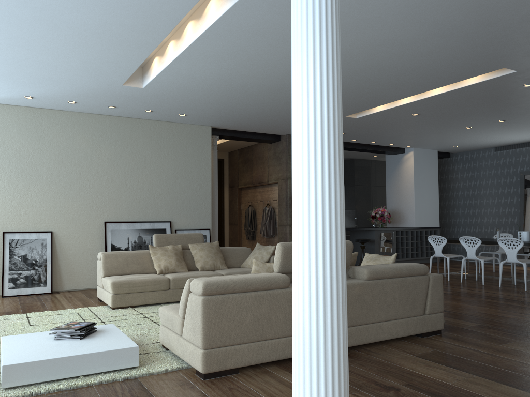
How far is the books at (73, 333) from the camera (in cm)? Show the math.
Endpoints: (49, 334), (96, 329)
True span ≈ 39.6 cm
Span in the image = √((96 - 49)² + (334 - 329)²) = 47 px
Focal length ≈ 460 px
Depth = focal length · true span / span in the image = 460 · 39.6 / 47 = 387.6 cm
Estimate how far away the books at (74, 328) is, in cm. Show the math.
Endpoints: (50, 331), (96, 323)
True span ≈ 39.1 cm
Span in the image = √((96 - 50)² + (331 - 323)²) = 47 px
Depth = focal length · true span / span in the image = 460 · 39.1 / 47 = 382.7 cm
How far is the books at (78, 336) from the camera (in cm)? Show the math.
Endpoints: (54, 337), (96, 331)
True span ≈ 35.7 cm
Span in the image = √((96 - 54)² + (337 - 331)²) = 42 px
Depth = focal length · true span / span in the image = 460 · 35.7 / 42 = 391.0 cm
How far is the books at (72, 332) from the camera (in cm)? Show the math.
Endpoints: (52, 332), (86, 332)
True span ≈ 28.3 cm
Span in the image = 86 - 52 = 34 px
Depth = focal length · true span / span in the image = 460 · 28.3 / 34 = 382.9 cm
